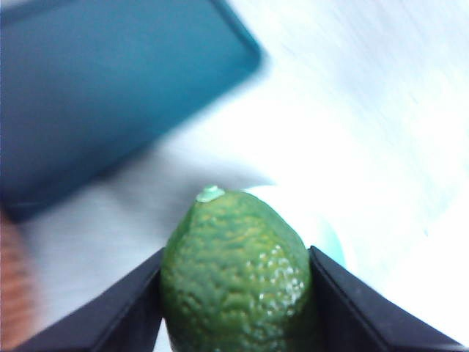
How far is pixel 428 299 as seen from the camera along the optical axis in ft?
1.101

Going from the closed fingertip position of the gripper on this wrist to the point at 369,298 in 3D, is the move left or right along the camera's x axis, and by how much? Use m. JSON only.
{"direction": "right", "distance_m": 0.032}

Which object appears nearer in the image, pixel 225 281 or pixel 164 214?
pixel 225 281

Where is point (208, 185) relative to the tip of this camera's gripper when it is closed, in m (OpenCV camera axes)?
(-0.029, -0.022, 0.169)

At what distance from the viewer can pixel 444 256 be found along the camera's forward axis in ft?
1.167

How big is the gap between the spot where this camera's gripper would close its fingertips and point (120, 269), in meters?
0.165

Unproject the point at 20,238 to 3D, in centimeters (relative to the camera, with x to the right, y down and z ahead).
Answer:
(-15.6, 4.4, 23.8)

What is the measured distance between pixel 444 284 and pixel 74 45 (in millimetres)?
423

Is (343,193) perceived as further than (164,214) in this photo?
Yes

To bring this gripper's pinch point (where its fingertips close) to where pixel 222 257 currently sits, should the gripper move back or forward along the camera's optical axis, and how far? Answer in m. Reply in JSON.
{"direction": "back", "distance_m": 0.023}

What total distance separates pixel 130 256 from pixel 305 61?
0.263 m

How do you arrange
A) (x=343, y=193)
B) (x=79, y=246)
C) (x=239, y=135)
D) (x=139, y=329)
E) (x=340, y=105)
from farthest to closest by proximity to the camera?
(x=340, y=105)
(x=343, y=193)
(x=239, y=135)
(x=79, y=246)
(x=139, y=329)

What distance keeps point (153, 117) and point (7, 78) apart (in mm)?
114

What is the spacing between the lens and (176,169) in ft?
0.941

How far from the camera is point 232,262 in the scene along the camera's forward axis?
0.327ft

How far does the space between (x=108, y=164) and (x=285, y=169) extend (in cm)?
15.9

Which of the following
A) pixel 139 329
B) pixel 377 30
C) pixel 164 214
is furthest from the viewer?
pixel 377 30

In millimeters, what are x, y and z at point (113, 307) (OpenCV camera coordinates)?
(-31, 32, 82)

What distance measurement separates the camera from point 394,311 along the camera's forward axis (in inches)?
3.06

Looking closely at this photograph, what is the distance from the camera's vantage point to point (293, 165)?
32.5 cm

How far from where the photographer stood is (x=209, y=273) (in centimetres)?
9.9

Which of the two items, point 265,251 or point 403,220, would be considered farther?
point 403,220

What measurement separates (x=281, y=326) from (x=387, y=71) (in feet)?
1.245

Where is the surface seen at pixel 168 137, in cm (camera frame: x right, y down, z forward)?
(-6.3, -3.4, 29.1)

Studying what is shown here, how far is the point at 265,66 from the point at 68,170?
0.686 feet

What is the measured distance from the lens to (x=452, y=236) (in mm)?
365

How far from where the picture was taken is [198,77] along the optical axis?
1.034ft
